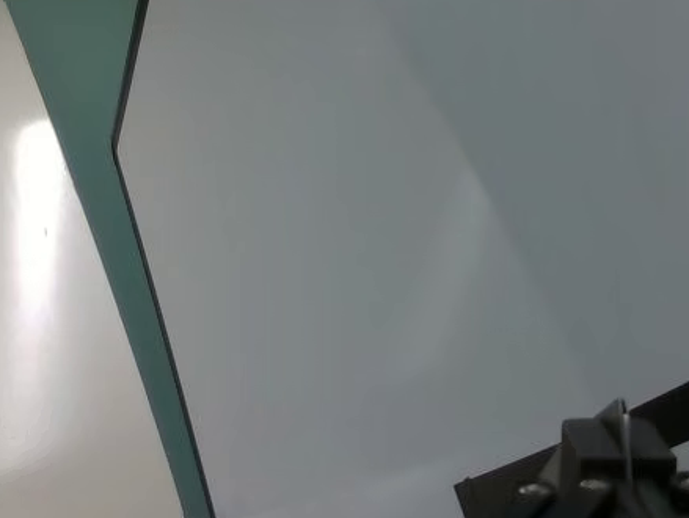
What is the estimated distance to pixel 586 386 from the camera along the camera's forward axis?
0.331 m

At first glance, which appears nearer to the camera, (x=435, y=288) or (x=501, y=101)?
(x=501, y=101)

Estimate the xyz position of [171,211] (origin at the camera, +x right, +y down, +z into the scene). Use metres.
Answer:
(-0.144, -0.040, 0.801)

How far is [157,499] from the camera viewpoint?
1.251m

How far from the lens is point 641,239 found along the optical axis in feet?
0.966

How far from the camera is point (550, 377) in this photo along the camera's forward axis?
0.348m

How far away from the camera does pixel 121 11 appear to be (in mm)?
1926

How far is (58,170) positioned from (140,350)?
33.1cm

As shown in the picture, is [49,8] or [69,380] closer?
[69,380]

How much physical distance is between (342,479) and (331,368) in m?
0.068

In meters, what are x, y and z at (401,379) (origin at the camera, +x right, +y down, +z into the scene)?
(0.027, 0.058, 0.459)

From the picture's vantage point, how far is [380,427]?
1.606ft

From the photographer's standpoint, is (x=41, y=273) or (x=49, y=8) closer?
(x=41, y=273)

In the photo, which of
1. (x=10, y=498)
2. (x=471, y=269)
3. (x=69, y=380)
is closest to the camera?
(x=471, y=269)

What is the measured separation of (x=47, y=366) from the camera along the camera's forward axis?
1.325 m

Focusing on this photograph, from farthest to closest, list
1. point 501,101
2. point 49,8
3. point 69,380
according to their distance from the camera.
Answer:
point 49,8, point 69,380, point 501,101

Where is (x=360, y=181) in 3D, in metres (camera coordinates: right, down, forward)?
(0.008, -0.038, 0.465)

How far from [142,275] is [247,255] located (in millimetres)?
1024

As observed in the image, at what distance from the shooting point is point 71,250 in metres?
1.458

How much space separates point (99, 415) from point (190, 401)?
48.8cm

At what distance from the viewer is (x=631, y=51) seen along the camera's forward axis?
285mm

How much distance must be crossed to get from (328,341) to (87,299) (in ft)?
3.125

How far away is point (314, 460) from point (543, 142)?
0.317 m
